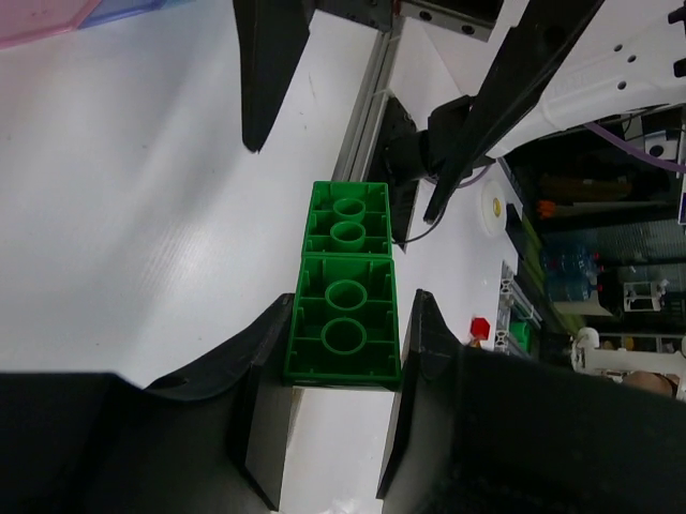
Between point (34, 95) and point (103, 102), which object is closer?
point (34, 95)

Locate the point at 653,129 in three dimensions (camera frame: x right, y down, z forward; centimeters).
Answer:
(59.7, -25.4, 80.2)

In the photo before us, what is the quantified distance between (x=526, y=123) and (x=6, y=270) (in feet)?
1.477

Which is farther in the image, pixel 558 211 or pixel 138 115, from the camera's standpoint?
pixel 558 211

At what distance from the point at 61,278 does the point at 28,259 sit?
2.2cm

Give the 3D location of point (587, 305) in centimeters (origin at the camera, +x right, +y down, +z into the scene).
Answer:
(237.8, 43.5, 405.8)

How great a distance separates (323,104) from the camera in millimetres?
504

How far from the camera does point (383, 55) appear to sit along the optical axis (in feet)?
2.047

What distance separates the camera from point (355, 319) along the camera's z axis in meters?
0.134

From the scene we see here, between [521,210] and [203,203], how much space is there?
913mm

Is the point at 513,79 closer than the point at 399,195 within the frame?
Yes

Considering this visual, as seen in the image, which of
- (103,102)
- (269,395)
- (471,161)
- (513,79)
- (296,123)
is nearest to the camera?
(269,395)

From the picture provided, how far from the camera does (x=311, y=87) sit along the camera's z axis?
491 millimetres

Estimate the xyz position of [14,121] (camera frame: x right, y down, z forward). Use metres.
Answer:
(-0.209, -0.089, 0.264)

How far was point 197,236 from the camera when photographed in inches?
14.15

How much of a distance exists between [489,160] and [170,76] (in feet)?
1.146

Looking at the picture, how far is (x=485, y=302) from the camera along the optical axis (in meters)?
0.839

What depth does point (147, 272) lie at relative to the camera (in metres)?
0.323

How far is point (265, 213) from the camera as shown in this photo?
0.421 m

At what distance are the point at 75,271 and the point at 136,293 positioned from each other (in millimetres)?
45

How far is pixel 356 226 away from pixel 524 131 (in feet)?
1.135

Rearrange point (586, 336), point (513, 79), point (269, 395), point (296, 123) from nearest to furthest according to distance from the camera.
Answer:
point (269, 395)
point (513, 79)
point (296, 123)
point (586, 336)

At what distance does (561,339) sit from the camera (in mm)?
1022
